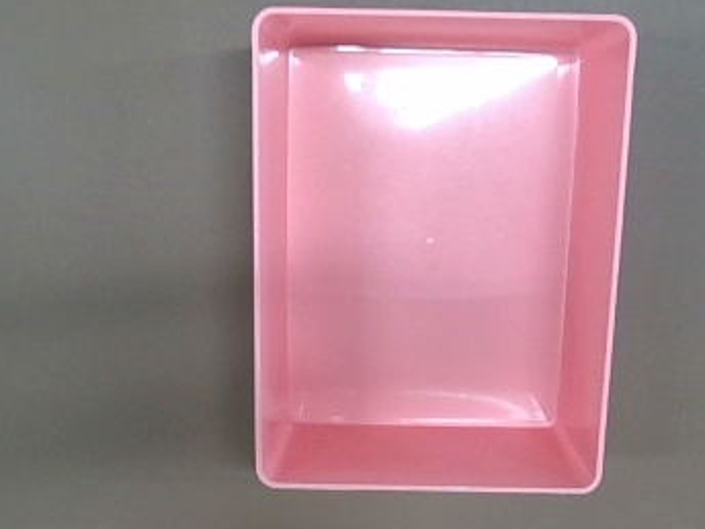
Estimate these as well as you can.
Prompt: distance from camera to the spot at pixel (640,115), in metres? Roughly is fine.
Response: 0.59 m

Prompt: distance from camera to the spot at pixel (535,107), in metres? Roughly is fine.
Response: 0.60 m

Prompt: distance from camera to the spot at pixel (330,281), in metres? Roughly is fine.
Response: 0.63 m

